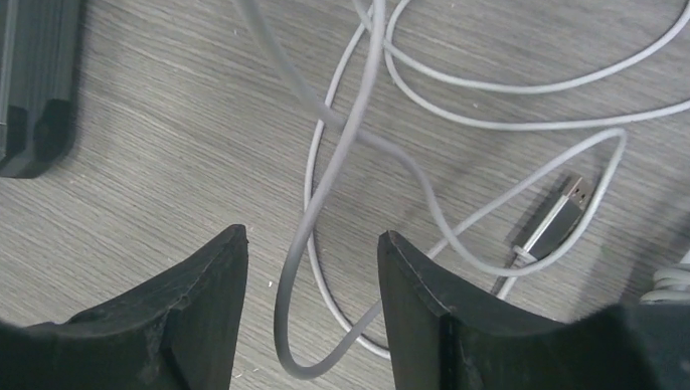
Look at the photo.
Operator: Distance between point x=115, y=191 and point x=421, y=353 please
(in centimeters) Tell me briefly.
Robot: ~23.6 cm
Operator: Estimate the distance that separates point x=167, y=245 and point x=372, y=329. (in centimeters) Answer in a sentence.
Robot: It's about 12.9 cm.
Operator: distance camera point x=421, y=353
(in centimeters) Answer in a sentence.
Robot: It's about 8.5 cm away.
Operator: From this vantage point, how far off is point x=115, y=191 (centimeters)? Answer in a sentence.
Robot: The camera is 25.8 cm from point x=115, y=191.
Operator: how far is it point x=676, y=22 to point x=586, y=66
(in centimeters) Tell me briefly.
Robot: Approximately 4.4 cm.
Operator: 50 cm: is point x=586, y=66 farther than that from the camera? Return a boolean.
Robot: false
